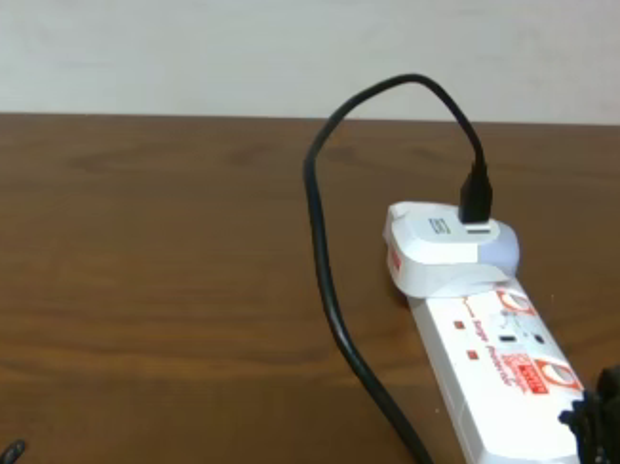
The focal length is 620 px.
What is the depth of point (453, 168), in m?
0.510
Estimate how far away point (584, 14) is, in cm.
57.5
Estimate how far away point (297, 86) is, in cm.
60.7
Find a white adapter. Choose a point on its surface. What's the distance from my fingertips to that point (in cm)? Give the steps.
Where the fingertips would meet: pixel (261, 436), depth ≈ 9.5 cm
White adapter: pixel (506, 377), depth ≈ 28.8 cm
Forward = object depth − fingertip depth = 28.8 − 9.5 = 19.3 cm
Right of the fingertips ≈ 11.5 cm
Down from the fingertips ≈ 4.4 cm
Total distance = √(forward² + right² + down²) = √(19.3² + 11.5² + 4.4²) = 22.9 cm
